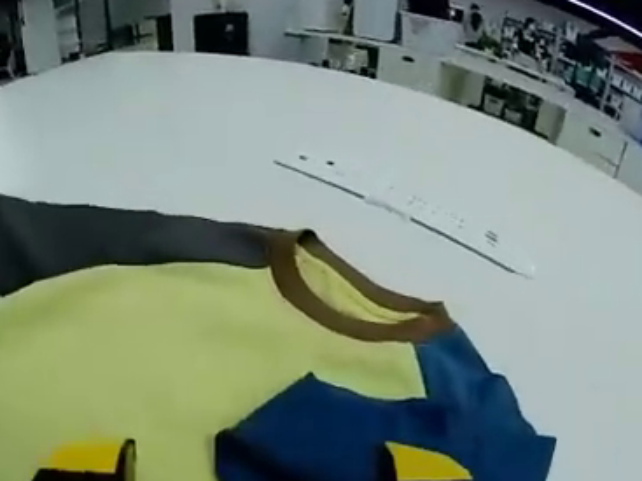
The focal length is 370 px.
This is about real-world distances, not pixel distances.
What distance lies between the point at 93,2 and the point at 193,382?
6.556 meters

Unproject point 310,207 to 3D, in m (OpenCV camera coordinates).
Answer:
(-0.010, -0.032, 0.356)

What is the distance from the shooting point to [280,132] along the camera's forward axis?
1.688 feet

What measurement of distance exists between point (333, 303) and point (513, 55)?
5384mm

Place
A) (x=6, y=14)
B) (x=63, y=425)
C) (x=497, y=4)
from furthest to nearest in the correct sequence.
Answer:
(x=497, y=4), (x=6, y=14), (x=63, y=425)

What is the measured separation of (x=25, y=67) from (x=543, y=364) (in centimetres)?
648.9

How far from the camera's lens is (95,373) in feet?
0.573

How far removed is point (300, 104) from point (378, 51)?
1763 mm

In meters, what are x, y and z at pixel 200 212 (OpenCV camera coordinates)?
(-0.110, -0.027, 0.328)

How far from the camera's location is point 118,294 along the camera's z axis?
8.74 inches

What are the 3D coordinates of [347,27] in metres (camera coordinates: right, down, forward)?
(0.235, -1.410, 2.162)

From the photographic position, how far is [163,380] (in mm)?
181

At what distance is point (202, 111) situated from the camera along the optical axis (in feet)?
1.917

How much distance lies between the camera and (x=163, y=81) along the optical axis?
0.786 m

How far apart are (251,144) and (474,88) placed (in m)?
4.216

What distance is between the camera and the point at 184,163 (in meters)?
0.411

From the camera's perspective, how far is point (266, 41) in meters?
2.390

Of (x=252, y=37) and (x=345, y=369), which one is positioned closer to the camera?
(x=345, y=369)

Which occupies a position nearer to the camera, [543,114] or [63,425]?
[63,425]

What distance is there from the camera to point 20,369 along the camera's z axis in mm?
163

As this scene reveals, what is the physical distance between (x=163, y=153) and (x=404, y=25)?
2.009 meters

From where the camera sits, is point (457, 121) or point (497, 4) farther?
point (497, 4)

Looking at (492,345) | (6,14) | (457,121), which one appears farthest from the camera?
(6,14)
